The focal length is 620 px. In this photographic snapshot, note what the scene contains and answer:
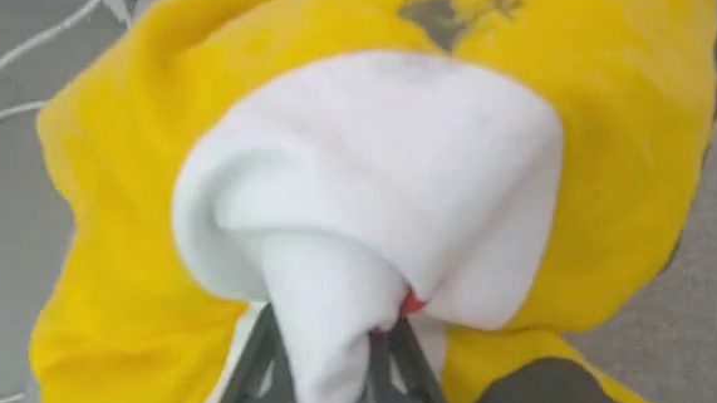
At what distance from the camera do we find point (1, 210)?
619 mm

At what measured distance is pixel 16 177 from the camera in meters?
0.626

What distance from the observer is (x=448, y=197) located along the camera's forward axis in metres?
0.089

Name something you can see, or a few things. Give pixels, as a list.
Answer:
- garment [563, 28]

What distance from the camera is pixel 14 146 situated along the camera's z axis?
2.070 feet

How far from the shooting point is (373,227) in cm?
8.7

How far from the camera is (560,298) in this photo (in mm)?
106

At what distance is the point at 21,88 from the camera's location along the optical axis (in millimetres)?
642
